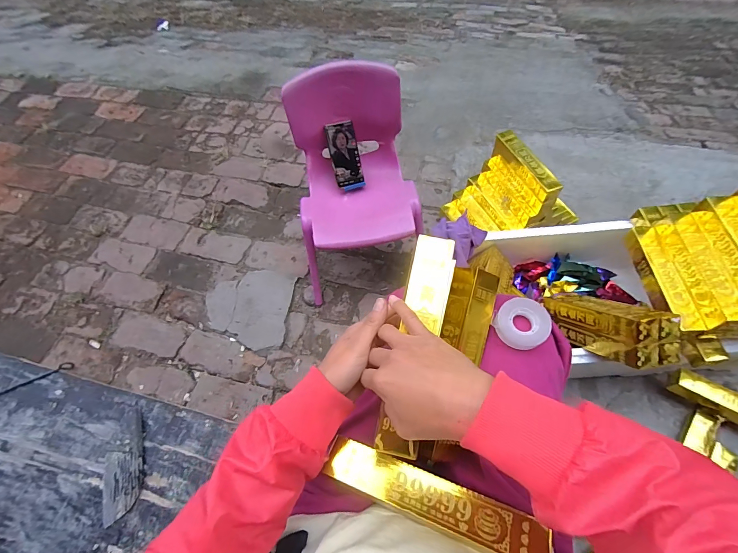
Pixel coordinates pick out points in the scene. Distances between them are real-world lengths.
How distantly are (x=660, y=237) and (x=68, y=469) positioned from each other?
142.1 centimetres

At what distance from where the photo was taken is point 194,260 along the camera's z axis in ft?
3.643

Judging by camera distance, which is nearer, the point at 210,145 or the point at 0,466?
the point at 0,466

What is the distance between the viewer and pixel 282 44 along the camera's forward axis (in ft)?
5.643

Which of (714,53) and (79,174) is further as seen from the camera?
(714,53)

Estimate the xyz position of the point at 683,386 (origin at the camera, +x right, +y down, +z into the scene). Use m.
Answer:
(0.655, 0.229, 0.696)

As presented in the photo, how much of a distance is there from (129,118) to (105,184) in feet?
1.181

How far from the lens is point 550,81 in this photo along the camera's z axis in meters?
1.420

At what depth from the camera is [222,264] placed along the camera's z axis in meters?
1.099

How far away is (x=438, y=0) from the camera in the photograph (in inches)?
82.54

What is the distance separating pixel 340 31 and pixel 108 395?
2008 mm

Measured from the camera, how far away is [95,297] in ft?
3.489

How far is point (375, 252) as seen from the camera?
1043 millimetres

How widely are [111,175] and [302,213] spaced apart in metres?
0.972

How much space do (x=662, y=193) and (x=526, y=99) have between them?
619 mm

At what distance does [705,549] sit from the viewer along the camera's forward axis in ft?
0.577

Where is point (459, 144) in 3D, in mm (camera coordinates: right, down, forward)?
(329, -479, 1213)

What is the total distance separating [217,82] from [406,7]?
132.1 cm

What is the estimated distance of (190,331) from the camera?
99.1 cm

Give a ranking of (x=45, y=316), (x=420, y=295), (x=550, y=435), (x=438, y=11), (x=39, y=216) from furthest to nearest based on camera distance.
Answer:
(x=438, y=11) > (x=39, y=216) > (x=45, y=316) > (x=420, y=295) > (x=550, y=435)

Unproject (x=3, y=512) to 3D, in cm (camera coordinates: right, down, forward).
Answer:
(-84.2, 54.5, 77.1)

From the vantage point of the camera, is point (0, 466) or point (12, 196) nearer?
point (0, 466)

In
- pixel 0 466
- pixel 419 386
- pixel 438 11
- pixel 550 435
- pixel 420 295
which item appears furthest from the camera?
pixel 438 11
